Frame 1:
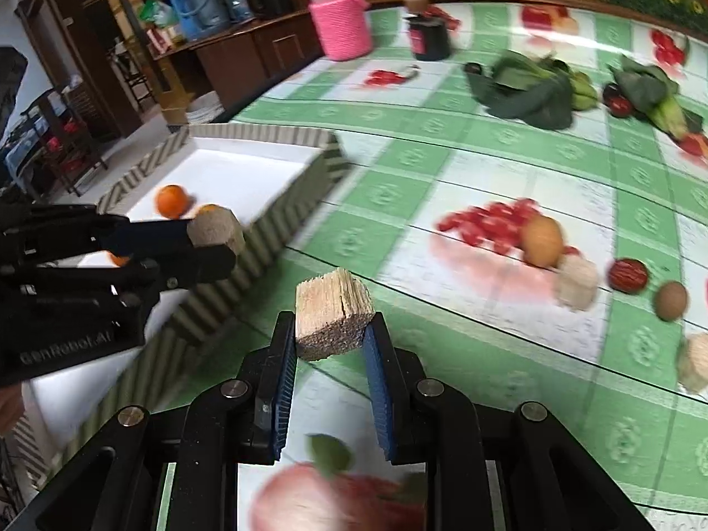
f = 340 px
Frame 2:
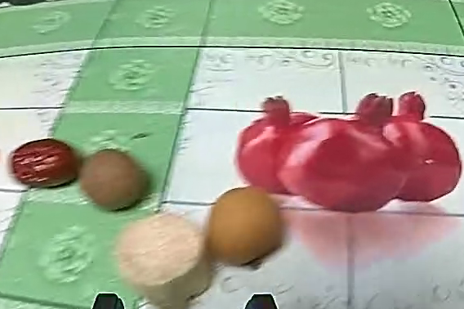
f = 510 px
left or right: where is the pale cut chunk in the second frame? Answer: left
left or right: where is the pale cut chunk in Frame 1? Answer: right
